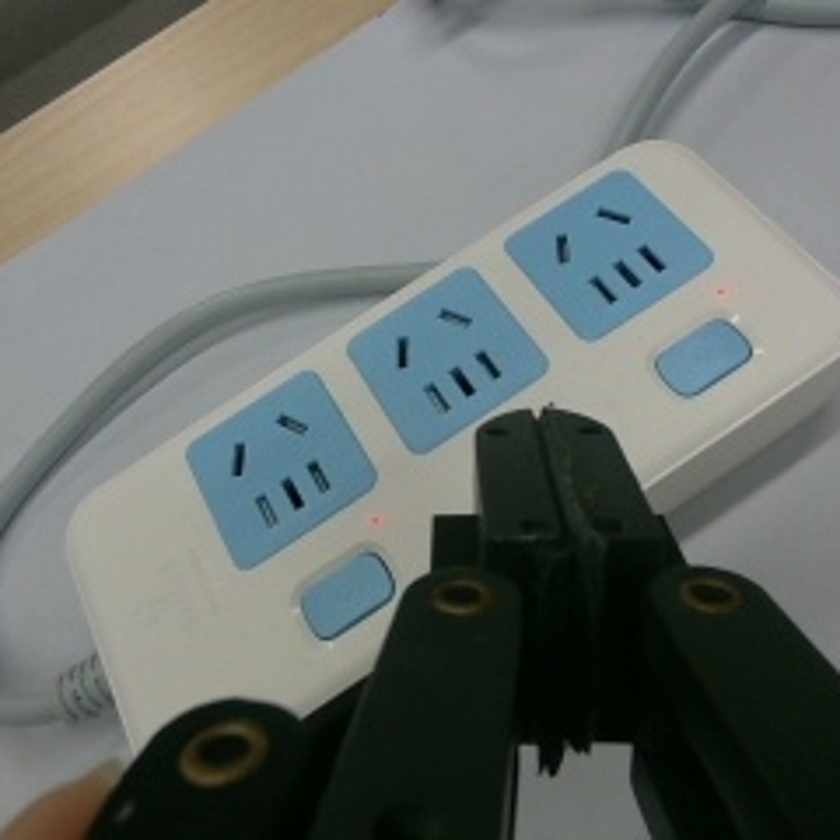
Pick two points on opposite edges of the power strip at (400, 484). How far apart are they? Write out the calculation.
Actual size ≈ 16.4 cm
Edges: (107, 670), (788, 240)
Size in pixels = √((788 - 107)² + (670 - 240)²) = 805 px
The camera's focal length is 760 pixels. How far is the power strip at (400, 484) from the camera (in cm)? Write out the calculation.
Distance = focal length · actual size / size in pixels = 760 · 16.4 / 805 = 15.5 cm
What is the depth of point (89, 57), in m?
1.45
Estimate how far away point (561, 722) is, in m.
0.08
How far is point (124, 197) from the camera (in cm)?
25.1
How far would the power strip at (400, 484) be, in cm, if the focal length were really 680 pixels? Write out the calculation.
Distance = focal length · actual size / size in pixels = 680 · 16.4 / 805 = 13.9 cm
